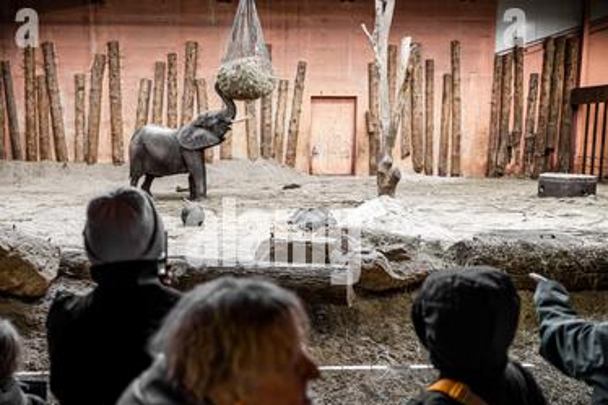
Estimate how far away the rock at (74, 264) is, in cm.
487.9
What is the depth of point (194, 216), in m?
6.414
